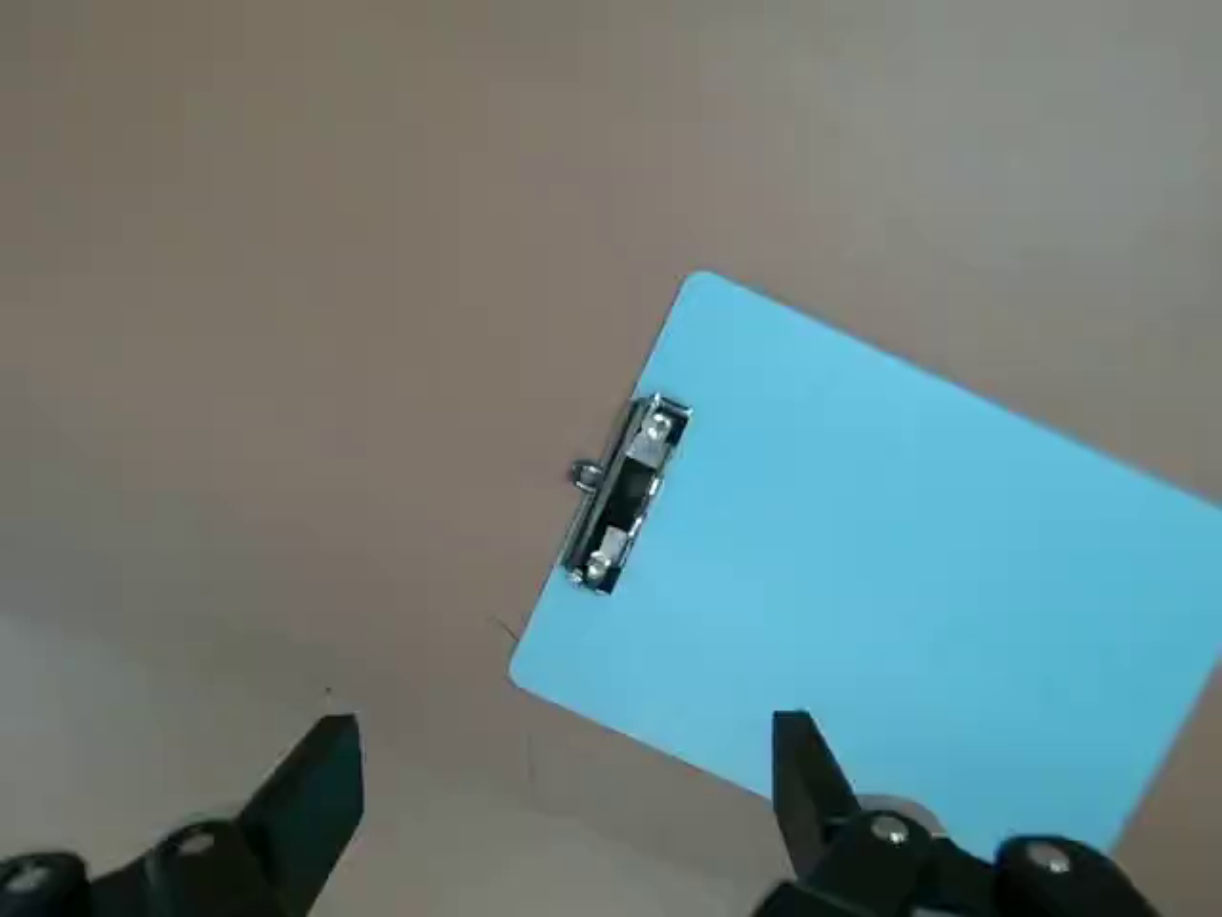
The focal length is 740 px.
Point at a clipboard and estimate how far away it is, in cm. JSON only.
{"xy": [898, 554], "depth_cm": 34.7}
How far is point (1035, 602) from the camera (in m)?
0.34
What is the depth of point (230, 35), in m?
0.34
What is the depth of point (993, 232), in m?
0.33
